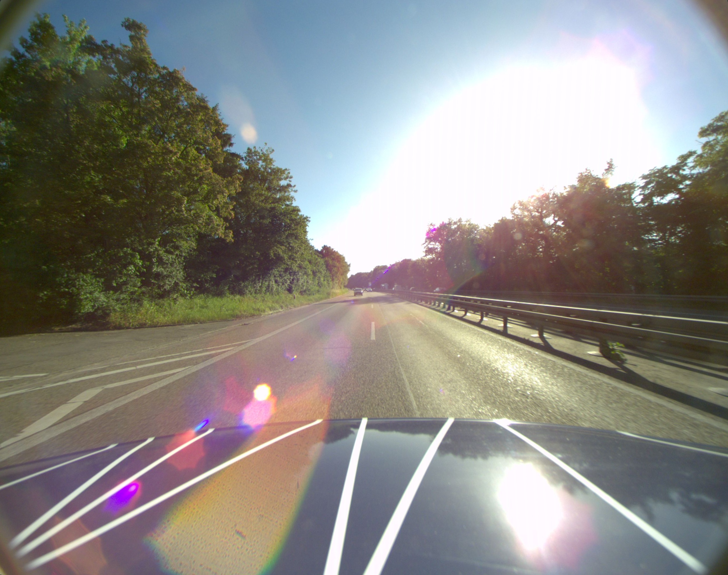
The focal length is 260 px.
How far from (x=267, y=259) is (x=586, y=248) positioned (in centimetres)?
2924

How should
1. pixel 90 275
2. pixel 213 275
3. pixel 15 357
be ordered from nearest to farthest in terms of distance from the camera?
pixel 15 357 < pixel 90 275 < pixel 213 275

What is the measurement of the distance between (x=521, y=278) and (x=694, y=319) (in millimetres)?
25514

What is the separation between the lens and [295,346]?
7.76 m

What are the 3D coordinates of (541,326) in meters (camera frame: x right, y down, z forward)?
(4.66, 0.96, 6.75)

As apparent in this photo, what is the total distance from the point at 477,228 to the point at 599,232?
132ft

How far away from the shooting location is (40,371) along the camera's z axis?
5796mm

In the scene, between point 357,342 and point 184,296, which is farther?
point 184,296

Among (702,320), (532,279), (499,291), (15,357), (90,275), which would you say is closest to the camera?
(15,357)

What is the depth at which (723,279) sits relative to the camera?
634 inches

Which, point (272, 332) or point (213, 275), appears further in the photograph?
point (213, 275)

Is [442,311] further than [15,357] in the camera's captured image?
Yes

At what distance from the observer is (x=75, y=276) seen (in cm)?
913

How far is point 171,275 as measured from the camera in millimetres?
13285

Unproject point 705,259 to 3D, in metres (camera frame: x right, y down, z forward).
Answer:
(22.39, -2.00, 16.80)

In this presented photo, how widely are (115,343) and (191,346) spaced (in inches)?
97.6

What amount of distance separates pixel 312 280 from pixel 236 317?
31.7 m

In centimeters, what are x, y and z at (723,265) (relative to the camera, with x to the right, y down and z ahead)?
(2173, -150, 1553)

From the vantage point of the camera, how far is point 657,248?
76.1 ft

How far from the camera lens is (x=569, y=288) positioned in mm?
28583

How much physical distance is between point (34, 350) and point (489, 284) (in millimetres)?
48466

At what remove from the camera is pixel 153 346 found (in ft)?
27.3

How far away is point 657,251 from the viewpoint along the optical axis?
23155 millimetres
